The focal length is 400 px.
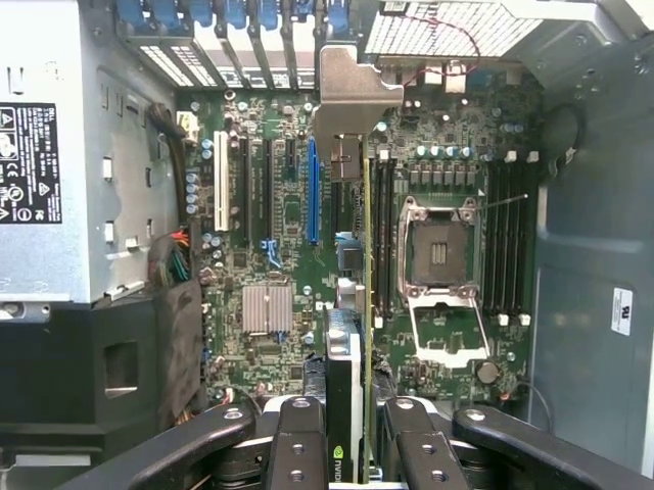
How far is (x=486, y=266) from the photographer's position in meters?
0.374

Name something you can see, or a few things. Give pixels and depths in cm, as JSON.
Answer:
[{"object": "gpu", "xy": [343, 369], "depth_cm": 12.2}, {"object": "CPU socket", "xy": [438, 250], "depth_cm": 37.1}]

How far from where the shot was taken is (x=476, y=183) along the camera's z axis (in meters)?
0.369

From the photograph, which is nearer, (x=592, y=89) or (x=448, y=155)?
(x=592, y=89)

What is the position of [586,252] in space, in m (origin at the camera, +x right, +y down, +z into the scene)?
(0.201, 0.002, 0.308)

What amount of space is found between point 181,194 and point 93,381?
0.181m

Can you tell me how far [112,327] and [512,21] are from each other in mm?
316

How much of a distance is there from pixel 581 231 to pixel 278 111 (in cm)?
27.1

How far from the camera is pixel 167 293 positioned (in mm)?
276

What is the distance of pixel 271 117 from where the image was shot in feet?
1.180

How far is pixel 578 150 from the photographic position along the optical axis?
317mm

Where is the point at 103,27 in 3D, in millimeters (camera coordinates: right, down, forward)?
(-131, -131, 234)

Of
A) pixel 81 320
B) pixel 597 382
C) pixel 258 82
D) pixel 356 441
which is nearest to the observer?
pixel 356 441

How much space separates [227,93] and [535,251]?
318mm

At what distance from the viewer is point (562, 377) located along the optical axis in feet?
1.091

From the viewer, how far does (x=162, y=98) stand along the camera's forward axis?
0.327 meters

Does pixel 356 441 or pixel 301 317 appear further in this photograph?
pixel 301 317

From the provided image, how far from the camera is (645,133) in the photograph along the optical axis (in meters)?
0.246
